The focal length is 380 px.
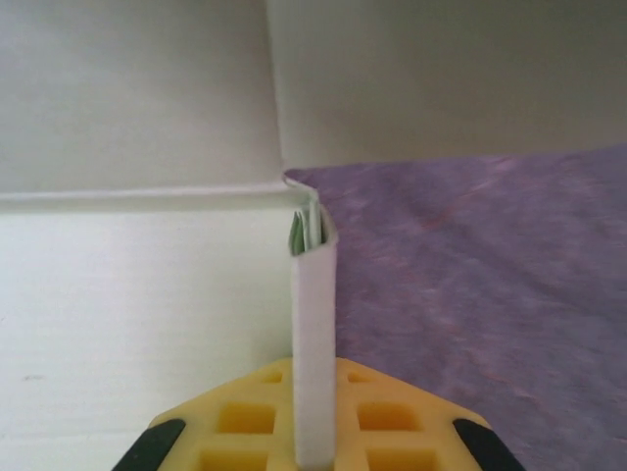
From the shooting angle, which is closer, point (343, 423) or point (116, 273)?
point (343, 423)

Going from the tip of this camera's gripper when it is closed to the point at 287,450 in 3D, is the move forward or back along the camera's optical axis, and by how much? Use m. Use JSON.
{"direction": "back", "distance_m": 0.038}

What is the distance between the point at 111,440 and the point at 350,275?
8.3cm

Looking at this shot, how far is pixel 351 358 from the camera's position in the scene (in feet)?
0.40

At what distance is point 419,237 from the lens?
4.86 inches

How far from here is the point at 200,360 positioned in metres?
0.11

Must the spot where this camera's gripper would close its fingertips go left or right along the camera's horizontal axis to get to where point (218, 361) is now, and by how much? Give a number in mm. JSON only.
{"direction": "left", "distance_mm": 29}

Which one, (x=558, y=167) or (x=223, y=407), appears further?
(x=558, y=167)

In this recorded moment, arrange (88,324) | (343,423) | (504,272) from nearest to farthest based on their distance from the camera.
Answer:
(343,423), (88,324), (504,272)

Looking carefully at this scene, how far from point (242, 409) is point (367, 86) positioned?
98 mm

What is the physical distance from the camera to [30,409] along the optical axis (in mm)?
105

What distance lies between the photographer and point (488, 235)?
0.13m

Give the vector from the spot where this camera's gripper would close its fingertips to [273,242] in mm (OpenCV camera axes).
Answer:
(-13, -32, 21)

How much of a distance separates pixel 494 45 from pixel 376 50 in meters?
0.04

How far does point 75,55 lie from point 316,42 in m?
0.07

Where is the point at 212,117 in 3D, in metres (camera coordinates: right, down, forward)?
(-0.031, -0.034, 0.113)

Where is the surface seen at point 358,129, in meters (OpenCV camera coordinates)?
(0.013, -0.032, 0.120)

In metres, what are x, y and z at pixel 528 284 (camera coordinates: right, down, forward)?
(0.071, 0.018, 0.129)

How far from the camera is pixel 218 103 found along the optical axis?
11.3 cm

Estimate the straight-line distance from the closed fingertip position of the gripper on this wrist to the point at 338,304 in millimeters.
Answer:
30

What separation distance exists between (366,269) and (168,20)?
0.312 feet

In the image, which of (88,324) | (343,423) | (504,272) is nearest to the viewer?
(343,423)

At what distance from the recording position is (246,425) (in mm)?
71

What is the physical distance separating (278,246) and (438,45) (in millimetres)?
83

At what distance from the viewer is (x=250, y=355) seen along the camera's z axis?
11.2 cm

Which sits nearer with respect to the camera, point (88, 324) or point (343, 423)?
point (343, 423)

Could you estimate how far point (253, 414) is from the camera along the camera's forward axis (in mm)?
71
